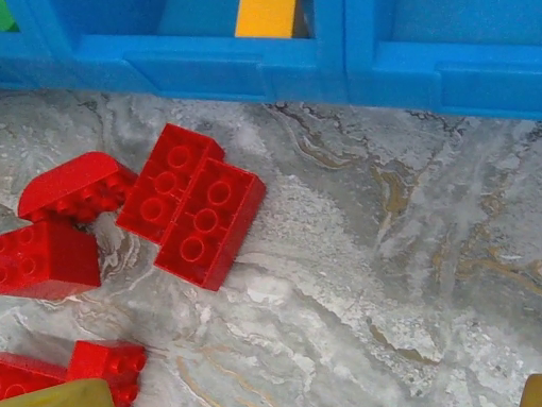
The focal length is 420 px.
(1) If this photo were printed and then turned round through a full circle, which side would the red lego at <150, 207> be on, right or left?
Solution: left
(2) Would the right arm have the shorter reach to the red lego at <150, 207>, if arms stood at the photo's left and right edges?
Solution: no
